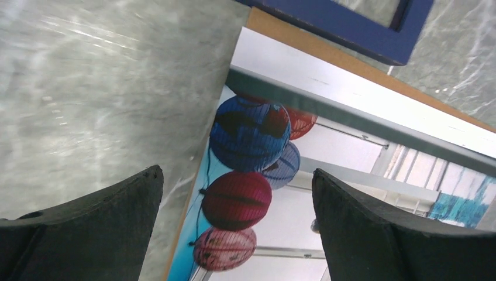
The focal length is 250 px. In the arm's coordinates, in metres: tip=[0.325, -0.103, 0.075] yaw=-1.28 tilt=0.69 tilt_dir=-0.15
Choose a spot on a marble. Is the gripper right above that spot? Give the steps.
Marble: at (114, 64)
Going straight down, the gripper lands at: (216, 145)
Gap right in the image ≈ -0.067 m
Gap up in the image ≈ 0.062 m
Image right, in the arm's axes = (cos(yaw), sin(yaw)) = (cos(-1.28), sin(-1.28)) = (0.287, -0.958)
Image up, in the arm's axes = (-sin(yaw), cos(yaw)) = (0.958, 0.287)
Move = gap right × image right + gap up × image up = -0.067 × (0.287, -0.958) + 0.062 × (0.958, 0.287) = (0.040, 0.082) m
Goal = tip + move = (0.325, -0.103) + (0.040, 0.082) = (0.365, -0.021) m
Distance to move = √(0.040² + 0.082²) = 0.091 m
Lined up (within 0.02 m)? 0.091 ≥ 0.02, so no
